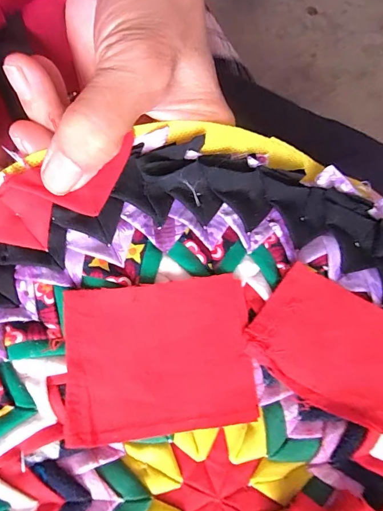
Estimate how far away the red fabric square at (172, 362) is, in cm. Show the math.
Edges: (65, 360), (252, 362)
Physical span: about 7.1 cm
Apparent span = sqrt((252 - 65)^2 + (362 - 360)^2) = 187 px
Focal length: about 360 px
Depth = focal length * physical span / apparent span = 360 * 7.1 / 187 = 13.7 cm
